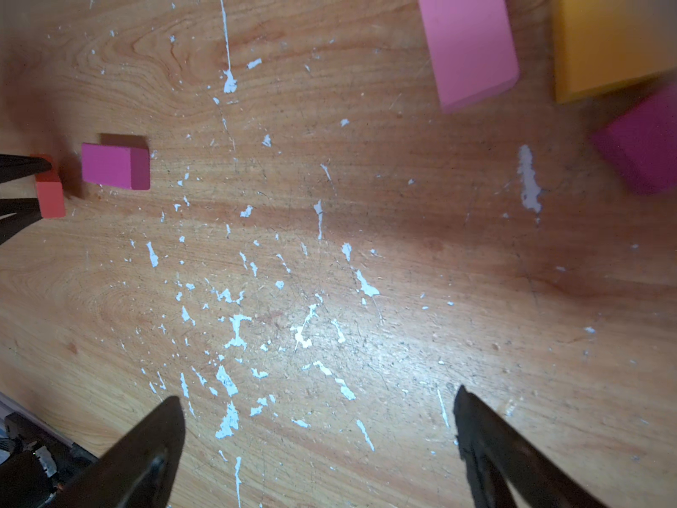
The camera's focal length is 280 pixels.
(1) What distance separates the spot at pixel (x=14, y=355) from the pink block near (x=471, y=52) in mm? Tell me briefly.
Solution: Straight line: 561 mm.
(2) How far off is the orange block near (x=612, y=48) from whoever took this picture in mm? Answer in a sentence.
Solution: It's about 107 mm away.
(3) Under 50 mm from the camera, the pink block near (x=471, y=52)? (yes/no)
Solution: No
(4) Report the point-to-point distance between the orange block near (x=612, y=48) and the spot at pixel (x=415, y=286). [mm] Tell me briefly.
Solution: approx 113 mm
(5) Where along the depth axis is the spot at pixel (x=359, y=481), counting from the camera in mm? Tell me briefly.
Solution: Depth: 187 mm.
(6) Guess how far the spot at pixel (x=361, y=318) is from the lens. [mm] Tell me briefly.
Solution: About 171 mm.
